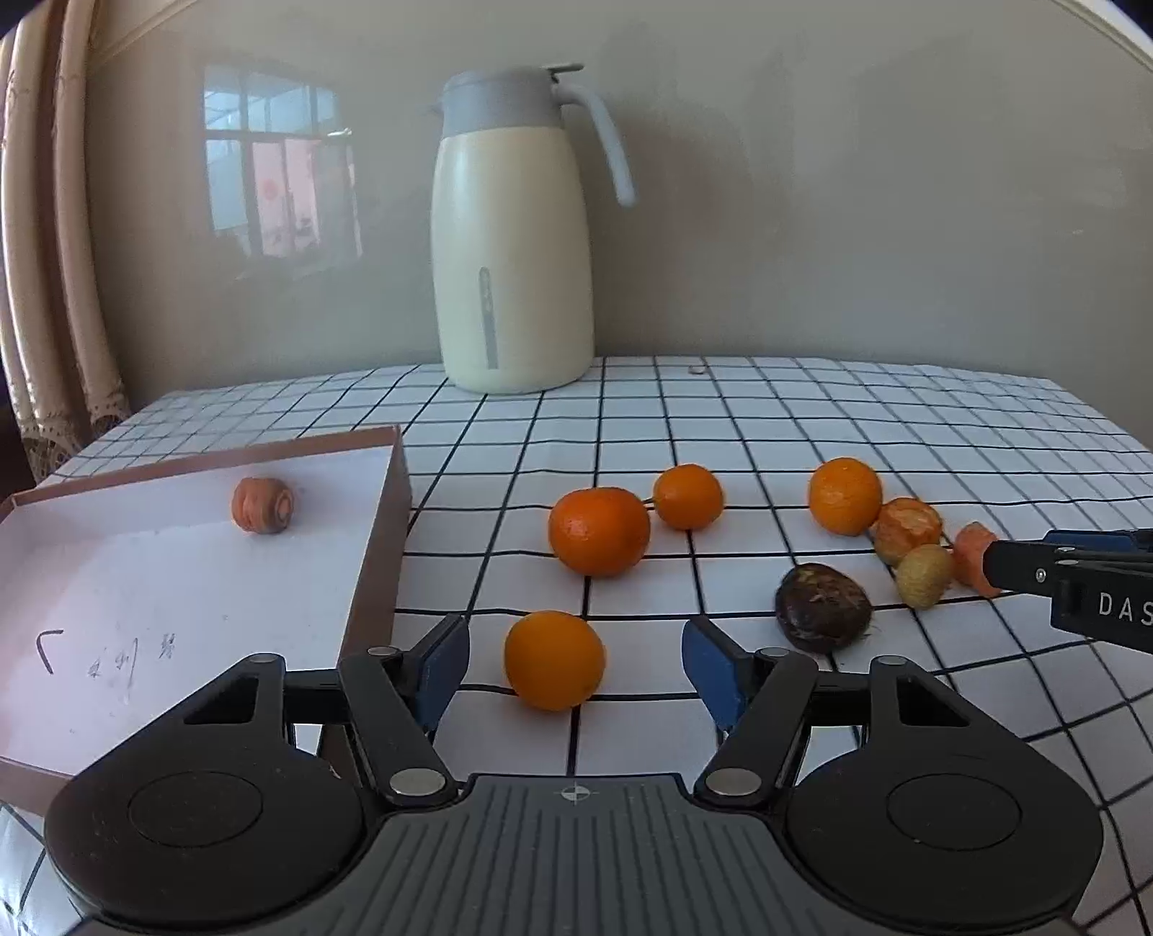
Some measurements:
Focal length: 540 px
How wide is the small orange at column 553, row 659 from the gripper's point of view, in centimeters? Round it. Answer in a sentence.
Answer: The width across the small orange at column 553, row 659 works out to 3 centimeters.
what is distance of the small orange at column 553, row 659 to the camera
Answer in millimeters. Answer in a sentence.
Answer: The distance between the lens and the small orange at column 553, row 659 is 163 millimeters.
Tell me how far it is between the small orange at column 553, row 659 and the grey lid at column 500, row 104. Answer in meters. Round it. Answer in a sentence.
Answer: The real-world distance between the small orange at column 553, row 659 and the grey lid at column 500, row 104 is approximately 0.39 meters.
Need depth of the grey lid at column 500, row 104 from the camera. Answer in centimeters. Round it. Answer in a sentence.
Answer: The distance between the lens and the grey lid at column 500, row 104 is 32 centimeters.
